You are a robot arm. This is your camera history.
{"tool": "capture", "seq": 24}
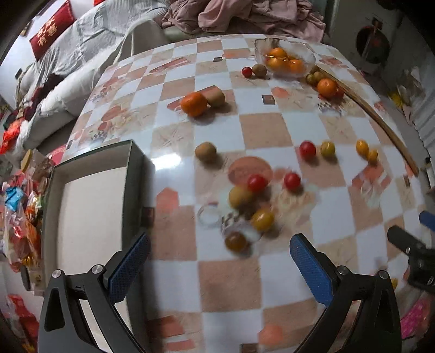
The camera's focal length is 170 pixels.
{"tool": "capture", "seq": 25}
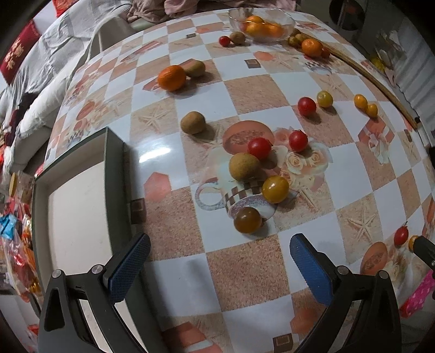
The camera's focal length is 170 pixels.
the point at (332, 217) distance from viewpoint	13 centimeters
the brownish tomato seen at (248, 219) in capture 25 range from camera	13 centimeters
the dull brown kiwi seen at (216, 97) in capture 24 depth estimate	22 centimeters
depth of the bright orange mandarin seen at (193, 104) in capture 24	21 centimeters
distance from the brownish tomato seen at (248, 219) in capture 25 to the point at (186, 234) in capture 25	6 centimeters
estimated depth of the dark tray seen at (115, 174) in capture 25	15 centimeters
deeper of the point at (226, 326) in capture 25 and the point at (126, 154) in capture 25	the point at (126, 154) in capture 25
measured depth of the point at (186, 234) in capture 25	15 centimeters
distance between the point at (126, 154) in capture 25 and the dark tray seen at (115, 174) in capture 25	4 centimeters
